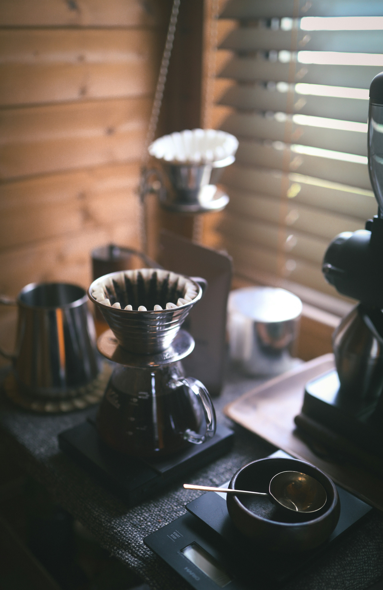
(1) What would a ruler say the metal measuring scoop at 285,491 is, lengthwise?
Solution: 13.5 cm, roughly.
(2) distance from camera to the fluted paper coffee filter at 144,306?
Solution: Looks like 83.9 cm.
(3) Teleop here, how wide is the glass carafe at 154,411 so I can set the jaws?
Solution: Probably around 11.6 cm.
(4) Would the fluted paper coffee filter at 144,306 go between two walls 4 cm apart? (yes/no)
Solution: no
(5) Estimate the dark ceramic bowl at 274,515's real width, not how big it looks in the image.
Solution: 10.1 cm, roughly.
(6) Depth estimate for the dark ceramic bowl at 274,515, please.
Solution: Looks like 75.7 cm.
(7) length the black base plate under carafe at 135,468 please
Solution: Around 17.2 cm long.
